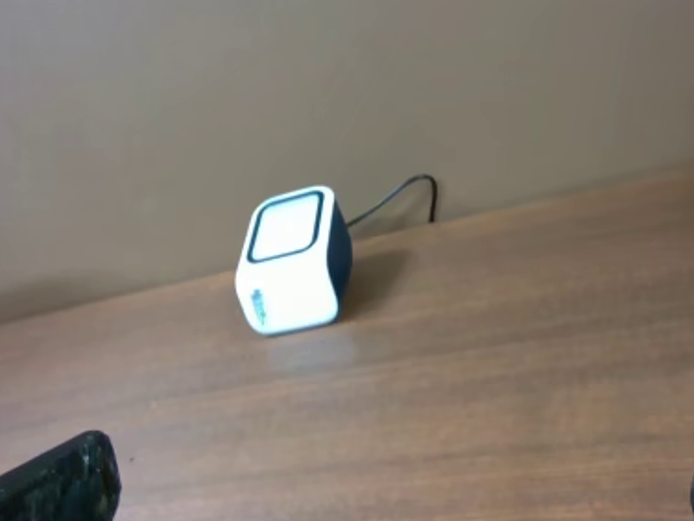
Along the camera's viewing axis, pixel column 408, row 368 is 43.2 centimetres out.
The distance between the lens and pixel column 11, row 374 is 69.9 centimetres.
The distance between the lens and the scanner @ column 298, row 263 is 52.0 centimetres.
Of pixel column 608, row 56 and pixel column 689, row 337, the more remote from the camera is pixel column 608, row 56.
